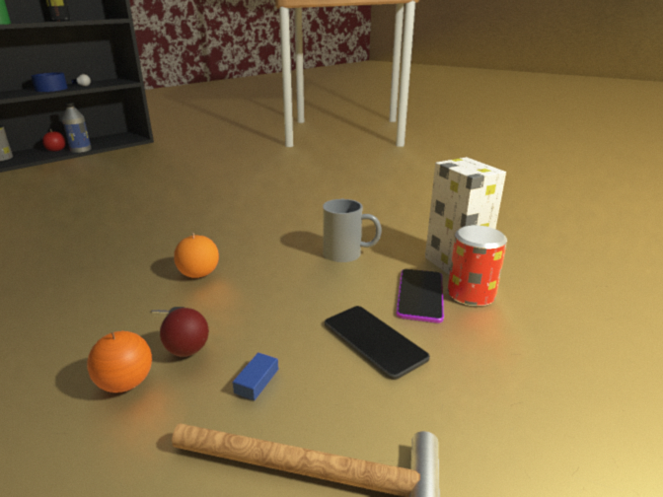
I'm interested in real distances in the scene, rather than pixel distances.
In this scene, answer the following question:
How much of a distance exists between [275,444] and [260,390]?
10.2 centimetres

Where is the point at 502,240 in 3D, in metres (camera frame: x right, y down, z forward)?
(0.252, -0.012, 0.711)

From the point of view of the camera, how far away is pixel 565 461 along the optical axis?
0.501m

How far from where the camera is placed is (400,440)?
1.698 feet

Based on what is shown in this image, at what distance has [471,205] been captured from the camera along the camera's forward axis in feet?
2.483

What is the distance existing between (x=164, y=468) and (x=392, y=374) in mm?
291

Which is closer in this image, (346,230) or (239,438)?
(239,438)

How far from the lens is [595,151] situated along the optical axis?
1512mm

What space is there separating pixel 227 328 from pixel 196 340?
87mm

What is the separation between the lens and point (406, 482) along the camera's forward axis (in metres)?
0.446

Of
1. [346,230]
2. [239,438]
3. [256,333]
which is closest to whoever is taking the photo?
[239,438]

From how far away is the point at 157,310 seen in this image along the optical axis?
0.722 m

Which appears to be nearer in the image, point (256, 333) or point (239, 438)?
point (239, 438)

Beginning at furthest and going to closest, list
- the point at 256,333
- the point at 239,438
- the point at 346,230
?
1. the point at 346,230
2. the point at 256,333
3. the point at 239,438

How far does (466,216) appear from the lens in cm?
76.4

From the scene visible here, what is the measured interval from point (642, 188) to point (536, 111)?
946mm

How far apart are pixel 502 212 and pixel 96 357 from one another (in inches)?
35.07

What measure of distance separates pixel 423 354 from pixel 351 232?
0.949 feet

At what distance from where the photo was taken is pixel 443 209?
812mm

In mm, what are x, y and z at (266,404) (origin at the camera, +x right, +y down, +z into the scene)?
(-79, 190, 557)

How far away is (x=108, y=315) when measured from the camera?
71.4 centimetres

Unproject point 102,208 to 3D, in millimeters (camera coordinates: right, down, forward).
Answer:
(-574, -100, 1111)
